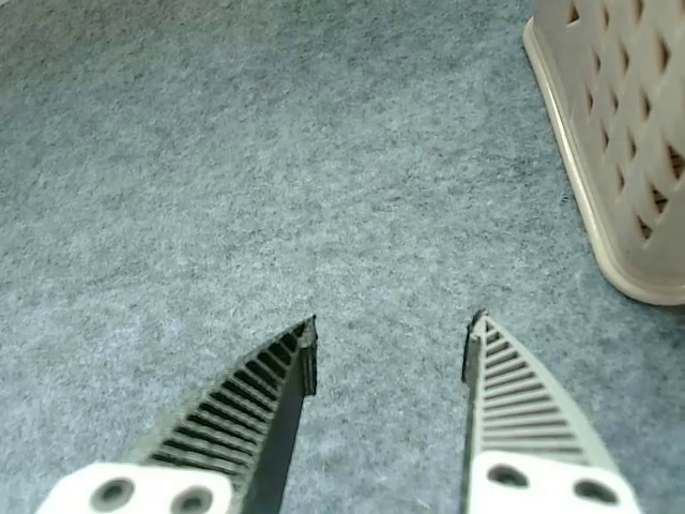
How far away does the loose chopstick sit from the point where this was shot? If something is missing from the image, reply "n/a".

n/a

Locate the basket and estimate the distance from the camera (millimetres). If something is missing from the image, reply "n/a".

(621, 140), 133 mm

